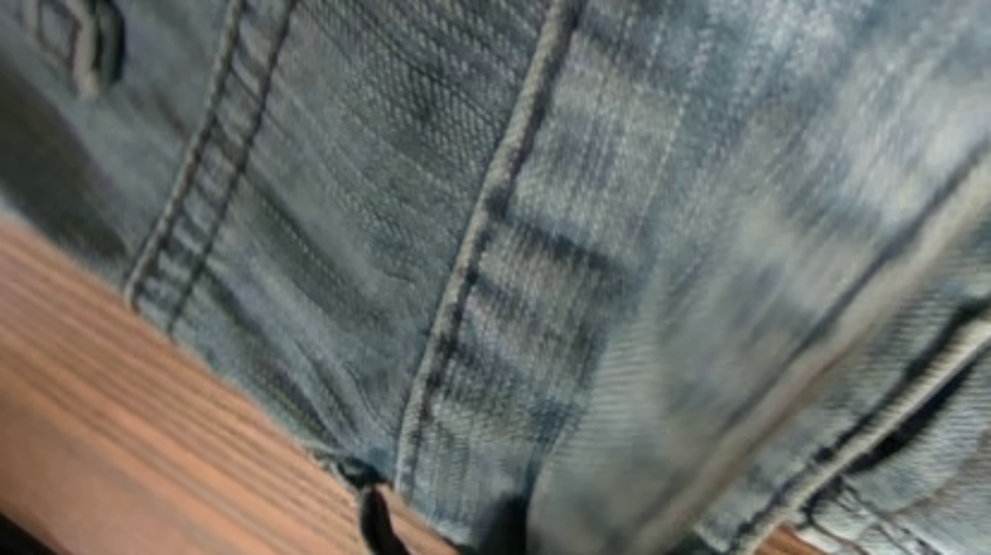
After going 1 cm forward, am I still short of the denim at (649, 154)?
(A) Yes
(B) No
(A) Yes
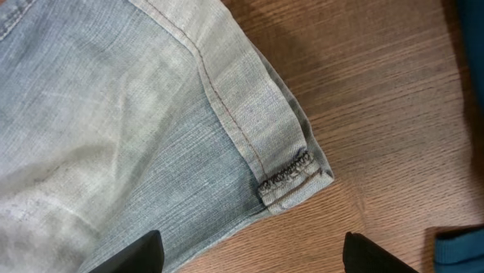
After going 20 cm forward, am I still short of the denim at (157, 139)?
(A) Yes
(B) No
(B) No
